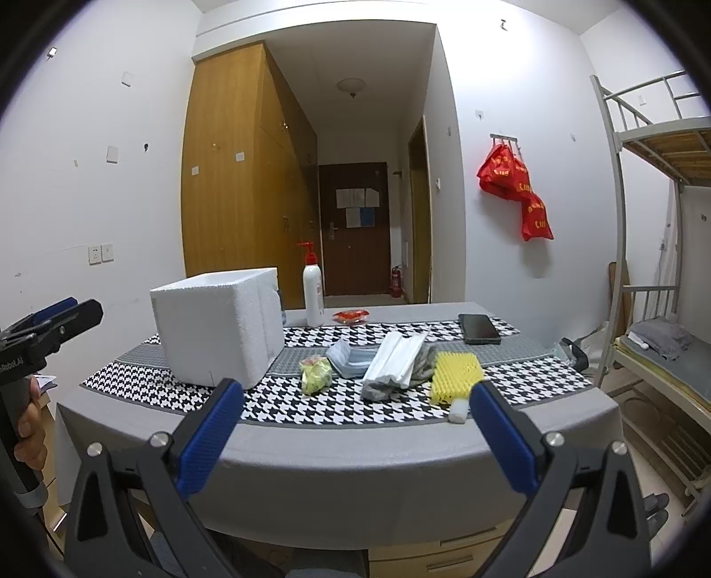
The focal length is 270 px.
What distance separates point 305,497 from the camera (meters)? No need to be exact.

approx. 0.2 metres

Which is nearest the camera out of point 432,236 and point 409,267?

point 432,236

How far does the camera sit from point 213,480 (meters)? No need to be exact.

approx. 0.2 metres

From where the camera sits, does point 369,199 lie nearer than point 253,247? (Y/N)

N

